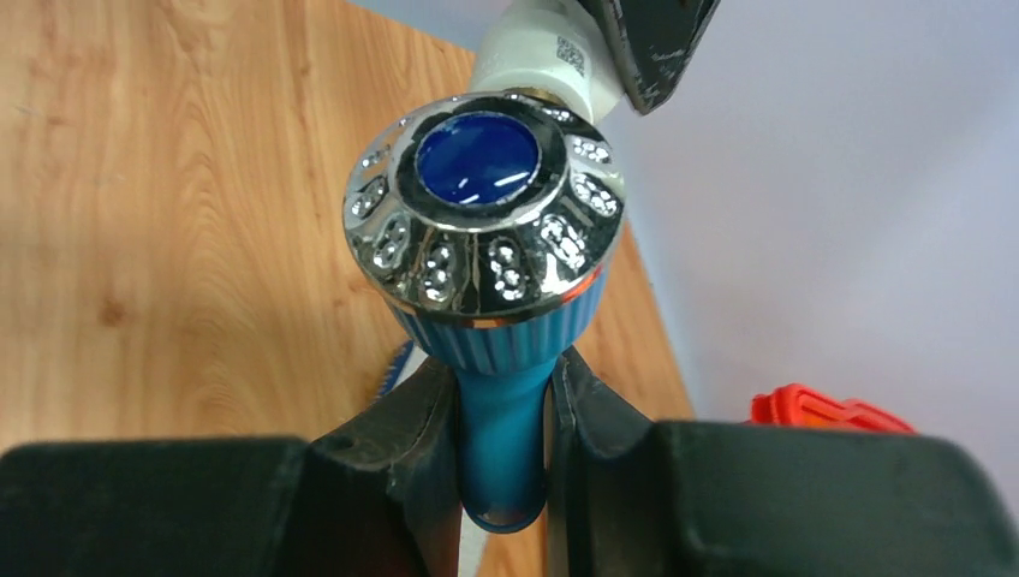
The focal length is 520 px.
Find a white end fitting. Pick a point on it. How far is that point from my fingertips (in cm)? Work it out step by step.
Where the fingertips would meet: pixel (483, 348), depth ≈ 14.9 cm
White end fitting: pixel (542, 53), depth ≈ 13.9 cm
Ahead = object depth - fingertip depth = 13.9 - 14.9 = -1.0 cm
Right of the fingertips ≈ 1.6 cm
Down from the fingertips ≈ -8.1 cm
Distance = √(ahead² + right² + down²) = √((-1.0)² + 1.6² + (-8.1)²) = 8.3 cm
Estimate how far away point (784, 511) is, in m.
0.031
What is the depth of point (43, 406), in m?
0.268
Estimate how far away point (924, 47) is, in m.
0.517
